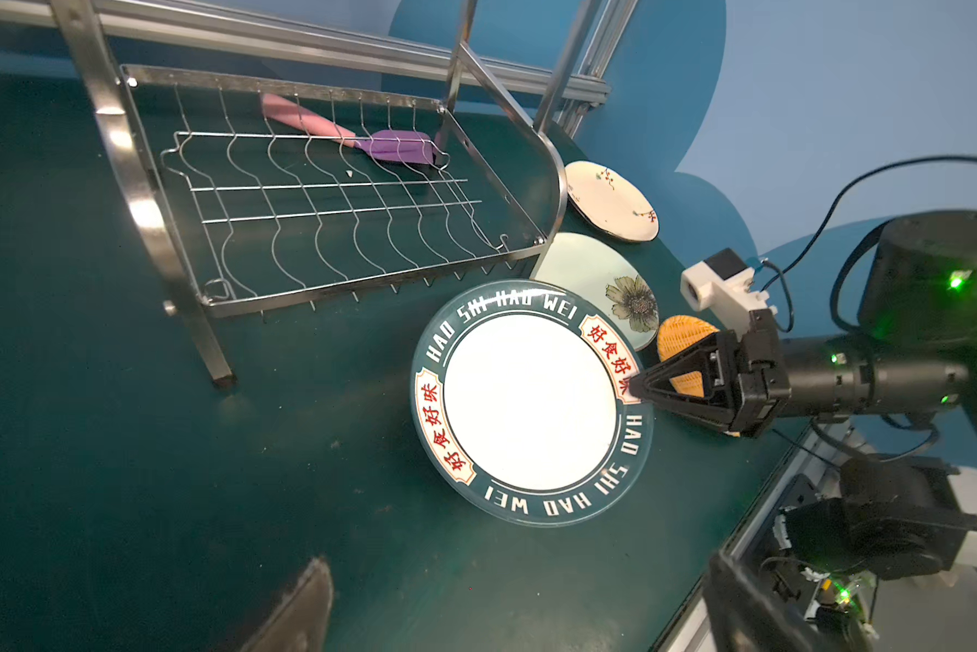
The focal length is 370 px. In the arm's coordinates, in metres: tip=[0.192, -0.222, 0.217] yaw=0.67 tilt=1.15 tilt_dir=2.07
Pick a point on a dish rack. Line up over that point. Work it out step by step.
Dish rack: pixel (141, 211)
Going straight down, the gripper lands at: (402, 625)
Gap right in the image ≈ -0.173 m
Gap up in the image ≈ 0.149 m
Image right, in the arm's axes = (cos(yaw), sin(yaw)) = (cos(0.67), sin(0.67)) = (0.784, 0.621)
Image up, in the arm's axes = (-sin(yaw), cos(yaw)) = (-0.621, 0.784)
Move = gap right * image right + gap up * image up = -0.173 * (0.784, 0.621) + 0.149 * (-0.621, 0.784) = (-0.228, 0.009) m
Target = tip + move = (0.192, -0.222) + (-0.228, 0.009) = (-0.036, -0.213) m
Distance to move = sqrt((-0.228)^2 + 0.009^2) = 0.228 m
Lined up before moving (within 0.02 m)? 0.228 >= 0.02, so no
